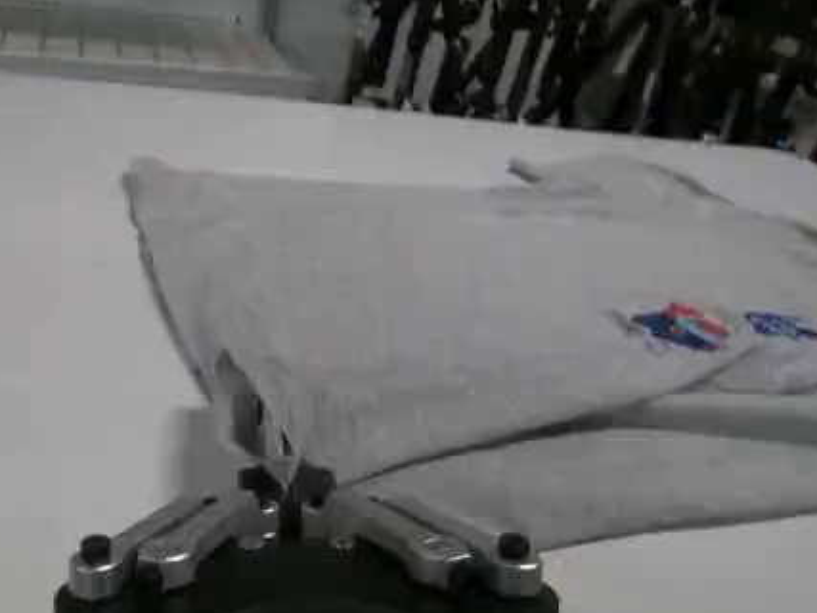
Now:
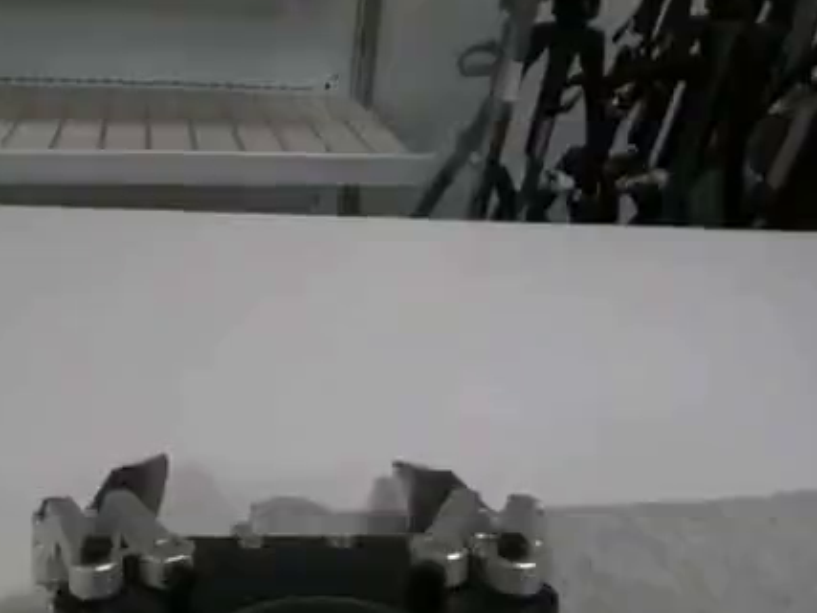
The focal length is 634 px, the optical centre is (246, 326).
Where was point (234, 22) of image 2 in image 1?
out of view
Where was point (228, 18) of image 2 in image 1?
out of view
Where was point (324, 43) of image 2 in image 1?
out of view
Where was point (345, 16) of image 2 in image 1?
out of view
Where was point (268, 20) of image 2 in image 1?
out of view
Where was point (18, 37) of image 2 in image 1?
out of view
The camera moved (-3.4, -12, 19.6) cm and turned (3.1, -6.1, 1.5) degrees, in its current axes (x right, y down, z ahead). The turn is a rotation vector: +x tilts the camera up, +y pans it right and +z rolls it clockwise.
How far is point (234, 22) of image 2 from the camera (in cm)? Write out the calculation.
Same point in image 1: out of view, so can't triangulate
Estimated depth ≈ 105.7 cm
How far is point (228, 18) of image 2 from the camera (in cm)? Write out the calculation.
Same point in image 1: out of view, so can't triangulate
Estimated depth ≈ 105.2 cm
